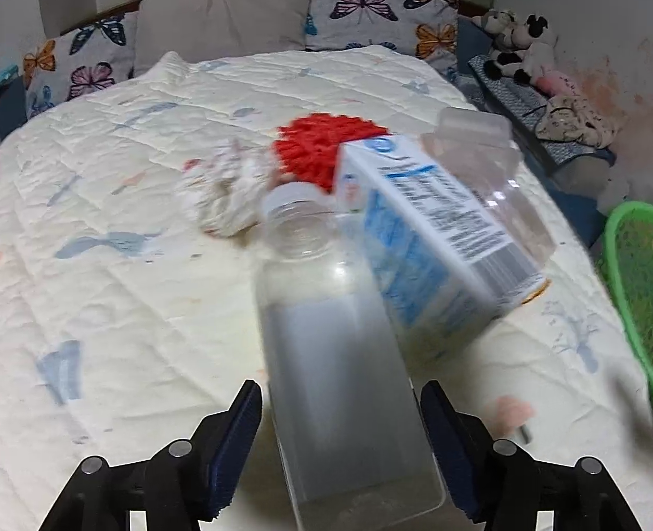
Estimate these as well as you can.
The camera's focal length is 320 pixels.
nearer of the point at (488, 102) and the point at (513, 367): The point at (513, 367).
the point at (285, 304) depth (from camera): 12 centimeters.
the point at (203, 257) depth (from camera): 18 centimeters.
front-most of the point at (347, 285), the point at (167, 308): The point at (347, 285).
range to the point at (540, 337): 16 centimeters.
